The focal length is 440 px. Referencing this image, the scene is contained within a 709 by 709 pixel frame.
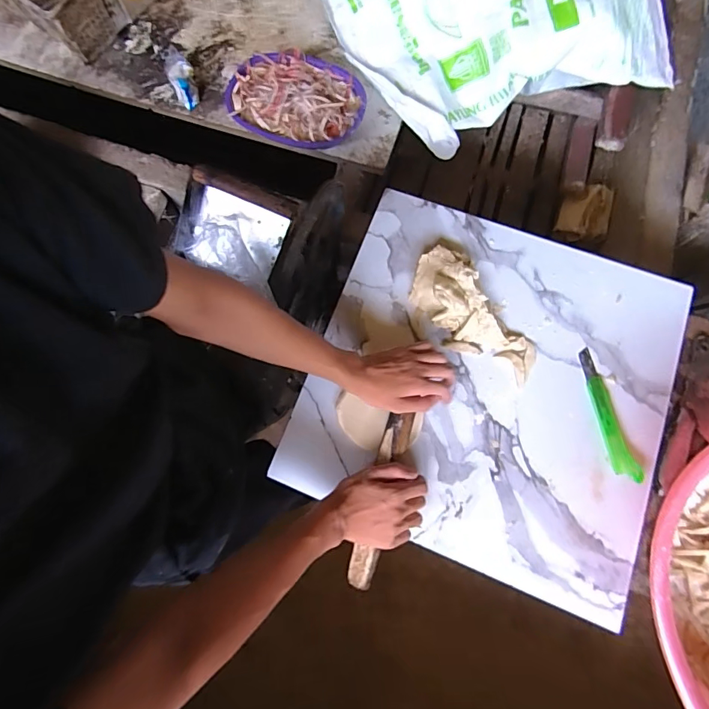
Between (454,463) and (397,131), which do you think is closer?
(454,463)

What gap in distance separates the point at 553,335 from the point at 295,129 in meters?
0.666

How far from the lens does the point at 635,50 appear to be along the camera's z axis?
2.959ft

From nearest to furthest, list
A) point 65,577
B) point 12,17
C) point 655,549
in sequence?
point 65,577 → point 655,549 → point 12,17

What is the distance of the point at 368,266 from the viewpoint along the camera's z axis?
0.699 meters

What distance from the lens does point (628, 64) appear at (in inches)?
35.22

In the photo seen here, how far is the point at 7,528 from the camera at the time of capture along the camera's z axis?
0.738ft

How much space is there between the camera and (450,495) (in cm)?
63.8

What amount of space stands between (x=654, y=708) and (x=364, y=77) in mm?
1839

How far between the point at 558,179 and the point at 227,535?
1162 mm

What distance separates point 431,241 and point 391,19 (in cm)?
57.0

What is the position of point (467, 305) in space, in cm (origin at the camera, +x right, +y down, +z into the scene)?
(16.3, -7.6, 65.2)

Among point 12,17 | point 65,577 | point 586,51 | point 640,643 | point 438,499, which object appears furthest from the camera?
point 640,643

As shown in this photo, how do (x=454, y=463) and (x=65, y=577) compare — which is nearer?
(x=65, y=577)

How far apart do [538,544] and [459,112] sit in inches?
32.58

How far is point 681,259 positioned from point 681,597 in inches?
30.49

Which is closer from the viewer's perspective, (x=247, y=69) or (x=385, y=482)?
(x=385, y=482)

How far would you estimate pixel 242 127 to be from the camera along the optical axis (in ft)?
3.085

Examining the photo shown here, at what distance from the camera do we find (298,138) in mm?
914

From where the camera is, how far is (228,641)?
0.406 m

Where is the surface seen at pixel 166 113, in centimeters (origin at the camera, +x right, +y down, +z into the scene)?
(-45.4, -58.3, 97.9)

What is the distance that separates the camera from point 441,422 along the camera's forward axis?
0.652 meters

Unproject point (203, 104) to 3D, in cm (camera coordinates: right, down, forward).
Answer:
(-35.6, -59.1, 95.9)
